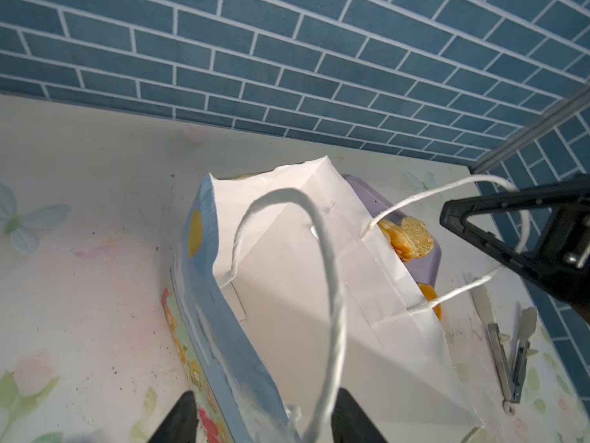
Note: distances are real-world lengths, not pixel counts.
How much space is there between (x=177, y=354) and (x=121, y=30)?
1.515 ft

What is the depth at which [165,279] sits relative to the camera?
377 mm

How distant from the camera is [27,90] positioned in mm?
430

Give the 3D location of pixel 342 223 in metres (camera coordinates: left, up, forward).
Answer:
(-0.036, -0.003, 0.216)

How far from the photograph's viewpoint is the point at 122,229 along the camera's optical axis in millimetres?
384

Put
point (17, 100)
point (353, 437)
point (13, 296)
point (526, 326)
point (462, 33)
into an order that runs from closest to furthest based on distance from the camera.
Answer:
point (353, 437)
point (13, 296)
point (17, 100)
point (462, 33)
point (526, 326)

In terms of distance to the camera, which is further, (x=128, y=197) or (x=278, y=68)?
(x=278, y=68)

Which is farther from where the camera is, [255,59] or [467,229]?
[255,59]

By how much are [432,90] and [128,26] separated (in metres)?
0.585

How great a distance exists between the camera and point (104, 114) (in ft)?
1.511

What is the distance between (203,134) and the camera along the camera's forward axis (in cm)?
52.0

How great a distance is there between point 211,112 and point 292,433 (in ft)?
1.849

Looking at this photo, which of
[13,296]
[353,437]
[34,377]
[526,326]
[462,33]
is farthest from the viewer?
[526,326]

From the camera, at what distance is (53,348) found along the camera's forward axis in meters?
0.285

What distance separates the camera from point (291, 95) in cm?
55.6

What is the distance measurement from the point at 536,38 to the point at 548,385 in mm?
656

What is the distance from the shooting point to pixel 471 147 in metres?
0.845

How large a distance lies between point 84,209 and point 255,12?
1.260 feet

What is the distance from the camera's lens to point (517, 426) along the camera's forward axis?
1.751 feet

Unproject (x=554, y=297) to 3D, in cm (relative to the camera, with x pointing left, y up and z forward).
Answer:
(-14.4, -4.0, 16.4)

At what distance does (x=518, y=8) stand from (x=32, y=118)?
0.824 m

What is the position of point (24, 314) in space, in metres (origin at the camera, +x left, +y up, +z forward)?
(0.345, -0.109, 0.288)

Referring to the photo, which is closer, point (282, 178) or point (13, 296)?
point (282, 178)
